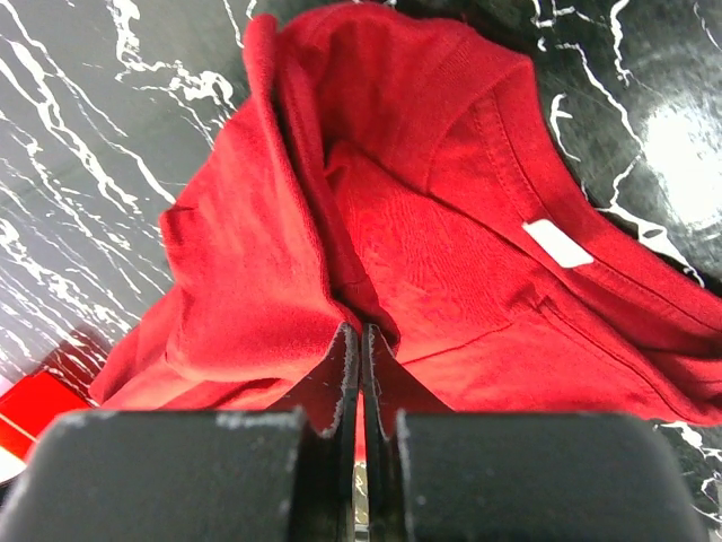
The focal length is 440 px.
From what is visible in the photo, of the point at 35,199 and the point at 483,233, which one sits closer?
the point at 483,233

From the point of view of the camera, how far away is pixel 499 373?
25.8 centimetres

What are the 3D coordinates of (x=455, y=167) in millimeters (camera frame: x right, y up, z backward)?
(39, 47, -194)

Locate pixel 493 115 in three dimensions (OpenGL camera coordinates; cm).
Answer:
(5.1, 6.4, -17.5)

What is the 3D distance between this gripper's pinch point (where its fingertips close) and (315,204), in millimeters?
47

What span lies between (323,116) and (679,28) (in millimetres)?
130

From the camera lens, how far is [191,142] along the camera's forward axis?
0.833ft

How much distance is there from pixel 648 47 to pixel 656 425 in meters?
0.205

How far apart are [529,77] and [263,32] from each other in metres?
0.096

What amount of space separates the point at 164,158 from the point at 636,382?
0.290m

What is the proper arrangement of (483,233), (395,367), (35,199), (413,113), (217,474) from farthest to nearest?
(35,199) > (483,233) > (413,113) > (395,367) > (217,474)

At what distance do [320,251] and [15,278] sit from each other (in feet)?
1.626

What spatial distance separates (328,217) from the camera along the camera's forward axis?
0.153m

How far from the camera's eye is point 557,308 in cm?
20.9

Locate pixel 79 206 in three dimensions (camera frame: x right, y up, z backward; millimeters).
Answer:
(-223, 54, -342)

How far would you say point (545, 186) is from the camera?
0.184 metres

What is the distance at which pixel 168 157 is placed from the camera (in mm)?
269

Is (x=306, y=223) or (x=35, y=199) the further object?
(x=35, y=199)

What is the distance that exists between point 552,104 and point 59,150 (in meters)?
0.320

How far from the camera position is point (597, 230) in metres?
0.186

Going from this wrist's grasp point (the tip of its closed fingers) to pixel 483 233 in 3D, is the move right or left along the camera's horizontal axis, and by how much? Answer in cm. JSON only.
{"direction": "right", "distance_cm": 5.7}

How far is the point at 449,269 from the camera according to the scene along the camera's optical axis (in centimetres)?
22.2

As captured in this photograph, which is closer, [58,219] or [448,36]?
[448,36]

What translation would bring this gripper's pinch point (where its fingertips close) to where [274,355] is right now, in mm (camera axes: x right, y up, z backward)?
(-36, -14, -37)

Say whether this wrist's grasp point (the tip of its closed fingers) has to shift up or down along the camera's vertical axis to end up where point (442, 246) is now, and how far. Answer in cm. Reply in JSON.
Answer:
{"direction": "up", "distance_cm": 3.4}

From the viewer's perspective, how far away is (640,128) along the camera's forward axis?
0.530 ft

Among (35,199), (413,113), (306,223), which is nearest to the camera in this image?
(306,223)
